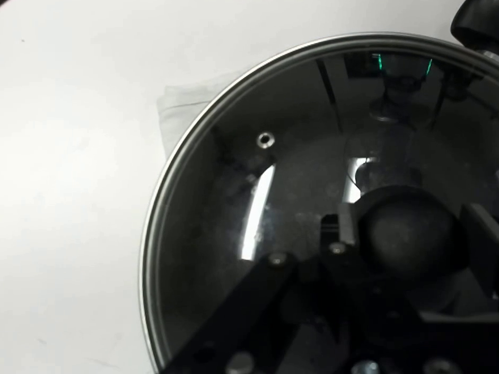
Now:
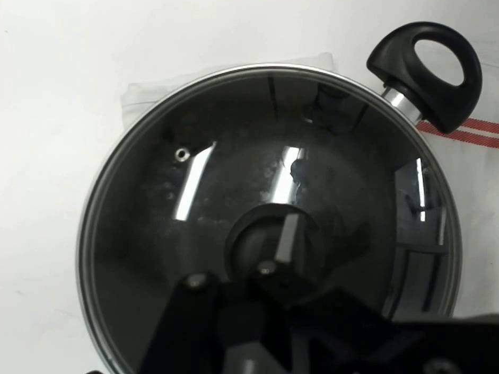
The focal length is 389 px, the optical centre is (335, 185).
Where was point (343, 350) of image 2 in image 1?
on the gripper
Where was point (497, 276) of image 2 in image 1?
out of view
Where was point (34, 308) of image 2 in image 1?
[62, 353]
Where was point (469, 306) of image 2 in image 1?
out of view
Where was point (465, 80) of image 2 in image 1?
out of view
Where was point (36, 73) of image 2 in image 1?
[62, 83]
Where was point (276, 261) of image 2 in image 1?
on the gripper
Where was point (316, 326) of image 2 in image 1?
on the gripper
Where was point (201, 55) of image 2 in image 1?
[242, 52]
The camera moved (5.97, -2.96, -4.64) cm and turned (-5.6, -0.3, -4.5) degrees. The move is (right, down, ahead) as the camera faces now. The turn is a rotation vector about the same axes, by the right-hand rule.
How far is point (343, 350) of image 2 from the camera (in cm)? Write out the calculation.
Match in image 1: it moves with the camera, so can't triangulate
Depth: about 8.2 cm
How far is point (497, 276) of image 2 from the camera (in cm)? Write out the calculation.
Match in image 1: out of view, so can't triangulate
Depth: about 38.3 cm
